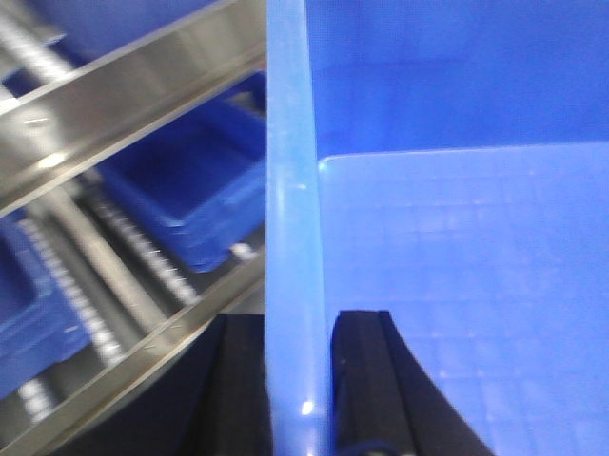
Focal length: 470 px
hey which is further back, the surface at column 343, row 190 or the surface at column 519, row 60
The surface at column 343, row 190.
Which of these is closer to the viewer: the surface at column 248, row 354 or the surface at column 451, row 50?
The surface at column 248, row 354.
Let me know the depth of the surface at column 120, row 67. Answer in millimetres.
486 mm.
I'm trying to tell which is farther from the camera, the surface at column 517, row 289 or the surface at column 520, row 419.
The surface at column 517, row 289.
